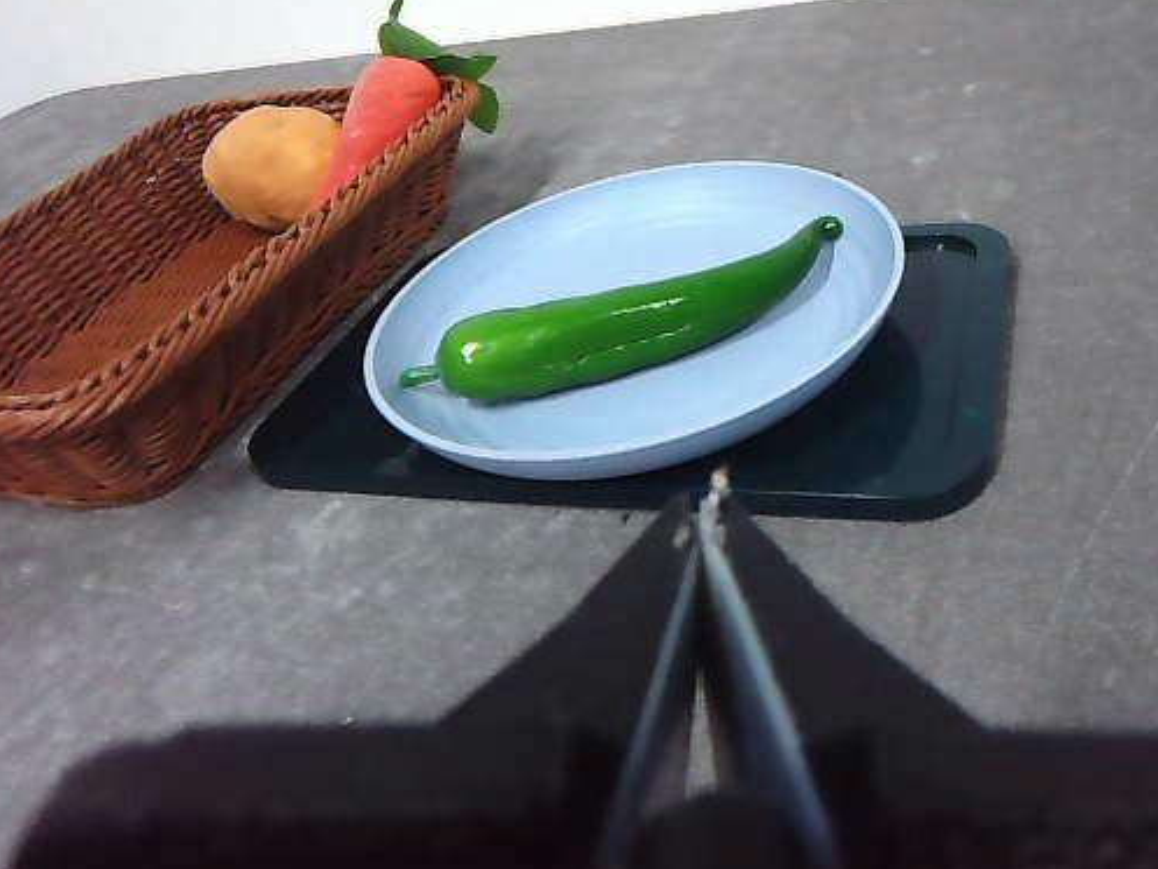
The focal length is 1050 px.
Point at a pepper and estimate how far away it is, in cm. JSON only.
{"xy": [576, 341], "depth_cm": 35.8}
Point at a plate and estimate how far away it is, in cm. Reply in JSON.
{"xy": [669, 220], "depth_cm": 45.8}
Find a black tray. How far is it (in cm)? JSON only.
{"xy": [898, 441], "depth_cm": 32.0}
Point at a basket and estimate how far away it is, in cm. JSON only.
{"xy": [119, 318], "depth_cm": 49.2}
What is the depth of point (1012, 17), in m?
0.628
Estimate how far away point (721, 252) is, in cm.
43.0
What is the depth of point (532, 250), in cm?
44.5
